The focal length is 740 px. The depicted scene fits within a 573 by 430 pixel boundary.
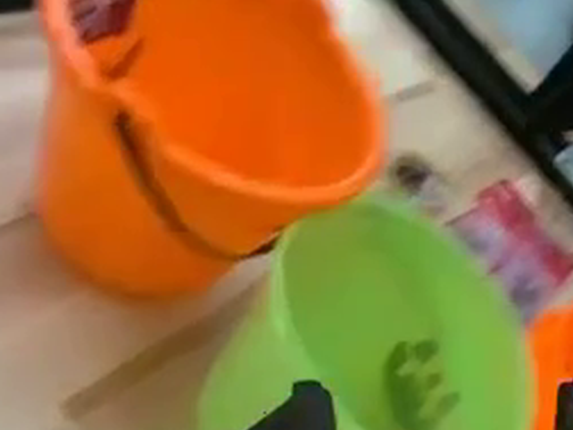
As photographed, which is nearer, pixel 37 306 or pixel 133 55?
pixel 37 306

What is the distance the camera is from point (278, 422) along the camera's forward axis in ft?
0.296

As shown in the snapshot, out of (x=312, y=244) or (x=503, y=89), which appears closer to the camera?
(x=312, y=244)

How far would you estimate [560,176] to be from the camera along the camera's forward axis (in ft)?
2.409

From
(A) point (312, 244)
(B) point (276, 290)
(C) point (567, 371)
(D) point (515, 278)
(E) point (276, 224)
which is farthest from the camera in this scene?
(D) point (515, 278)

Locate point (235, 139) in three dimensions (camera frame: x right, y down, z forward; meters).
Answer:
(-0.028, -0.043, 0.447)

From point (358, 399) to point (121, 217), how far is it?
17.9 centimetres

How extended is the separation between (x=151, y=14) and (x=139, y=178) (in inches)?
5.75

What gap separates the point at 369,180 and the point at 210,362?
0.452 feet

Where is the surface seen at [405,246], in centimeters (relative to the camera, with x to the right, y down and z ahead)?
(6.5, 1.7, 39.3)

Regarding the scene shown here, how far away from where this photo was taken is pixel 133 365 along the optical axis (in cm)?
38.3

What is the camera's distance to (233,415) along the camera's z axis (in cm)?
34.3

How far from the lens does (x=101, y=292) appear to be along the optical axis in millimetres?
401

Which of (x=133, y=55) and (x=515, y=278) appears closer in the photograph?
(x=133, y=55)

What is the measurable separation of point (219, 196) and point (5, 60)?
0.232 meters

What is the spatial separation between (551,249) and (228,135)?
35.6cm

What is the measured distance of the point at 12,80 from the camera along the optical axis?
463 millimetres

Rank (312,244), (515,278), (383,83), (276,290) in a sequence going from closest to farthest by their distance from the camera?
1. (276,290)
2. (312,244)
3. (515,278)
4. (383,83)

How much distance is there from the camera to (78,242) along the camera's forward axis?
1.249 feet

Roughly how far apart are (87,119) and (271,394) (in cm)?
13.4

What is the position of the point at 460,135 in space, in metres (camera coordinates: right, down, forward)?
(0.166, -0.076, 0.695)

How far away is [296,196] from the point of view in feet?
1.033

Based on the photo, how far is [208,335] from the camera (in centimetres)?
41.6
